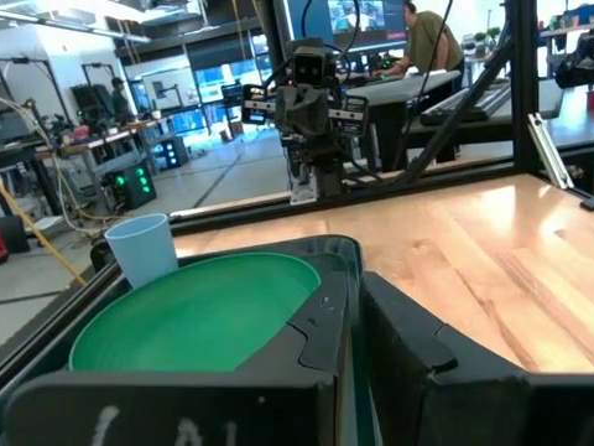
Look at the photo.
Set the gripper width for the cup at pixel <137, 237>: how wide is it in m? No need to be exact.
0.07m
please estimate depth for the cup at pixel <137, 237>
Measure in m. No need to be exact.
0.49m
